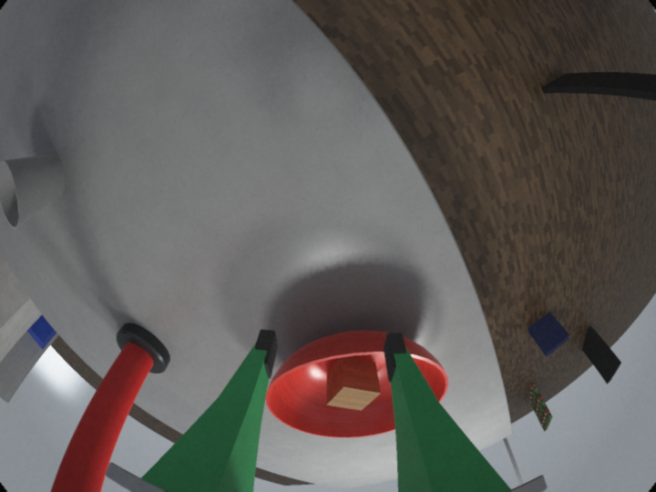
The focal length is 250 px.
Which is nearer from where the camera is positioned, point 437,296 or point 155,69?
point 155,69

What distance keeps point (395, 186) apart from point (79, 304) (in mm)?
481

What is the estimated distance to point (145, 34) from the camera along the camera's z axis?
120 mm

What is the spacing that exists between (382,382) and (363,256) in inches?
7.32

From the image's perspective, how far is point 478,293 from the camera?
50.20 inches

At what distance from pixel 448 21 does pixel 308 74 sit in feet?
3.640

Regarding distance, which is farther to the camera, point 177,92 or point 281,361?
point 281,361

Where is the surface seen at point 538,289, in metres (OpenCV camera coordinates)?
(1.452, 0.298, 1.285)

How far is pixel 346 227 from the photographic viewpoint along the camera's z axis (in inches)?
8.02

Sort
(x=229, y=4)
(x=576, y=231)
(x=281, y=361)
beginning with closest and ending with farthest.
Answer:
1. (x=229, y=4)
2. (x=281, y=361)
3. (x=576, y=231)

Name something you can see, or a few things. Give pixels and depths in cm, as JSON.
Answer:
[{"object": "bowl", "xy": [309, 385], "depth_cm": 27.9}, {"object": "cube", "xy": [353, 383], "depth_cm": 23.4}]

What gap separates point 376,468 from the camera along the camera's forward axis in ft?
1.786

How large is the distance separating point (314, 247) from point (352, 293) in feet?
0.195

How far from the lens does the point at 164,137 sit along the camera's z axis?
0.544 ft

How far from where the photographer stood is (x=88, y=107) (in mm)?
142

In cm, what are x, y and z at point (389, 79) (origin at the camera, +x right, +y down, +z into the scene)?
(24.1, -65.2, 81.7)

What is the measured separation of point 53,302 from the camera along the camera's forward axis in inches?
10.35

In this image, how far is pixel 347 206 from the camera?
19.6 cm
